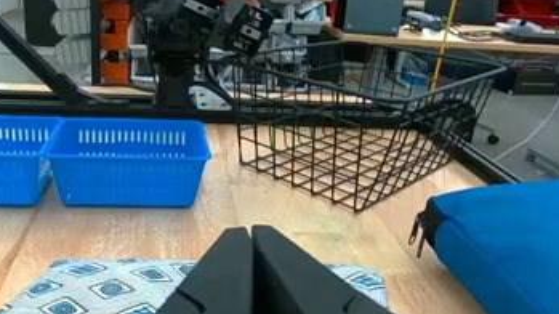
I need the depth offset of pixel (532, 8) relative to pixel (545, 202), please.
(a) 362.5 cm
(b) 164.9 cm
(c) 75.0 cm
a
Need depth of pixel (60, 180) from the camera.
(a) 78.1 cm
(b) 44.9 cm
(c) 25.8 cm
b
depth from camera for pixel (348, 44)
(a) 466.9 cm
(b) 234.2 cm
b
Please determine whether pixel (390, 8) is closer to the camera than pixel (10, 205).
(a) Yes
(b) No
b
